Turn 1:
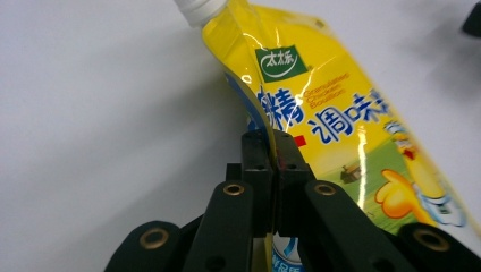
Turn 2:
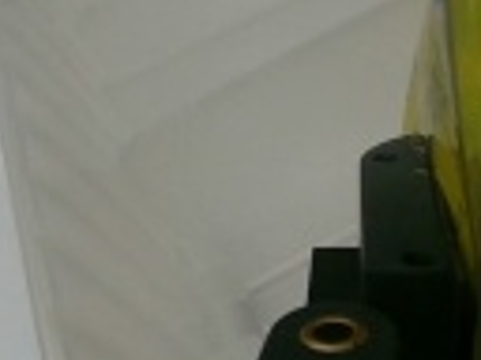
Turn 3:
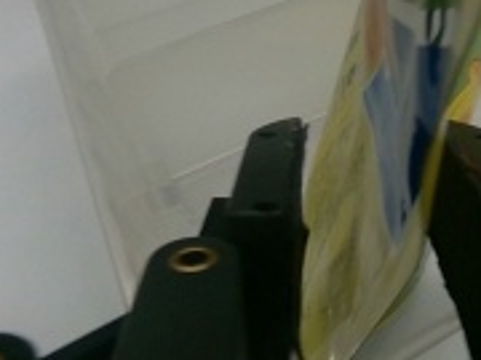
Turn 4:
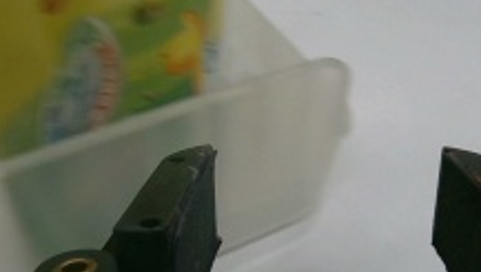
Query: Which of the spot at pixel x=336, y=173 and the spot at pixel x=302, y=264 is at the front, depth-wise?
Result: spot at pixel x=302, y=264
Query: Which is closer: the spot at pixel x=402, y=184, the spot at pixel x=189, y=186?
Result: spot at pixel x=189, y=186
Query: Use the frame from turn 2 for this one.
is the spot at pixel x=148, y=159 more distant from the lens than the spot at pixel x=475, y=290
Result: yes
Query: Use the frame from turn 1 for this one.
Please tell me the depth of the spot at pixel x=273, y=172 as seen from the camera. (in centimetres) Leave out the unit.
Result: 8.4
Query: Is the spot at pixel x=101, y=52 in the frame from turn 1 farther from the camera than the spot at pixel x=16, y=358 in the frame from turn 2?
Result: no
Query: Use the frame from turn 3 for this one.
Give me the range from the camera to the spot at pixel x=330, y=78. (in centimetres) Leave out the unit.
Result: 24.8
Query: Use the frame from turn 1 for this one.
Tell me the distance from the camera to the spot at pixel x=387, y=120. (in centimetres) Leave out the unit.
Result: 12.3
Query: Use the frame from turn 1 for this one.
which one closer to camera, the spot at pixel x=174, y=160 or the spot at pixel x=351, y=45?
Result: spot at pixel x=174, y=160
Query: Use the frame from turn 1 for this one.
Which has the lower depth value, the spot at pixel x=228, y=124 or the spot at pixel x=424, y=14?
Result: spot at pixel x=228, y=124
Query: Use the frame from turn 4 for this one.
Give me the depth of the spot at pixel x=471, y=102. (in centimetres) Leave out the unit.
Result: 26.1
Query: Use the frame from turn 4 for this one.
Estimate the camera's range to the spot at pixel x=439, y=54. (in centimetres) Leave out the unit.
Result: 29.3
